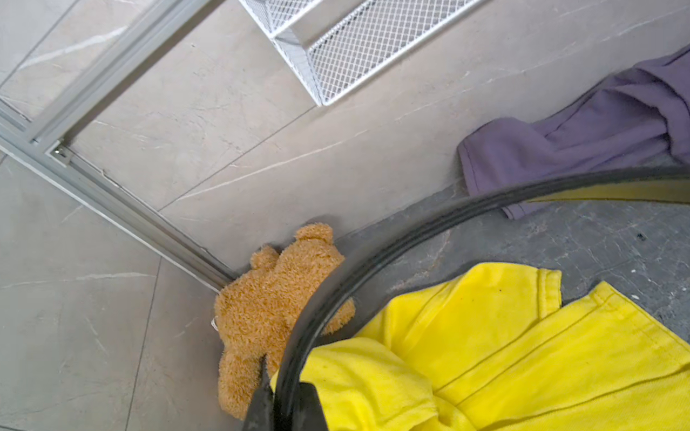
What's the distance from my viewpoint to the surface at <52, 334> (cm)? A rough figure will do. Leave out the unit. 36
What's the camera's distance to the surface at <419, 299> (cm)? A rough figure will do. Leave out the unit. 50
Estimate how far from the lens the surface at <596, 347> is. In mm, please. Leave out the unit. 405
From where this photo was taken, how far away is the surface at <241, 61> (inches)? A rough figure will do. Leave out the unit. 16
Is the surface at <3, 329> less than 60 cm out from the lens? Yes
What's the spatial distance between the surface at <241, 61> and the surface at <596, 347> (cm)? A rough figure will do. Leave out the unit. 47
